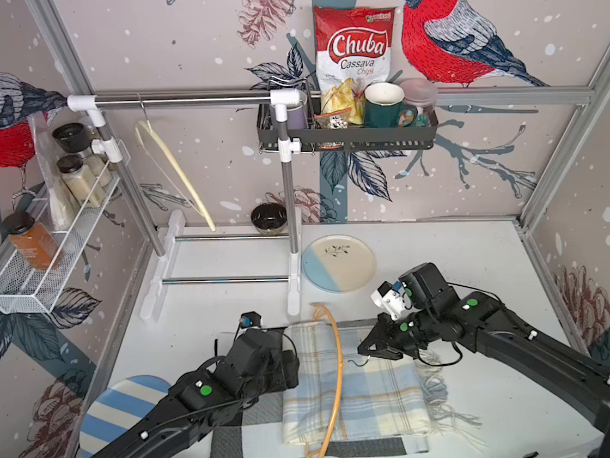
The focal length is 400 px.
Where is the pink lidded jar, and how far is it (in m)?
(421, 94), 0.858 m
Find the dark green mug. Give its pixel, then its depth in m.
(385, 104), 0.813 m
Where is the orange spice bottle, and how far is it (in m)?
(35, 241), 0.680 m
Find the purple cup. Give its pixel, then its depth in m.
(298, 117), 0.833 m
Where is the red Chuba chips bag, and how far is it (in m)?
(353, 46), 0.798 m
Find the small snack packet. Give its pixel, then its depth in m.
(333, 119), 0.859 m
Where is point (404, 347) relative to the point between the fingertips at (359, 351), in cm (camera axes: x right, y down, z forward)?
7.2, -2.7, -8.0
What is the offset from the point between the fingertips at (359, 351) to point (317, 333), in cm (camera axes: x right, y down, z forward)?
-8.1, -0.5, 14.9
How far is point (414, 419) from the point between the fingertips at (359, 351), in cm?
18.5
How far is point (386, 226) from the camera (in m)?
1.254
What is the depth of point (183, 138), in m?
1.062
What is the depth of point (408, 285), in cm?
66.4
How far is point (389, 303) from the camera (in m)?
0.768
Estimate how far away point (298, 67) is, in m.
0.936
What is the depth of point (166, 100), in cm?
75.4
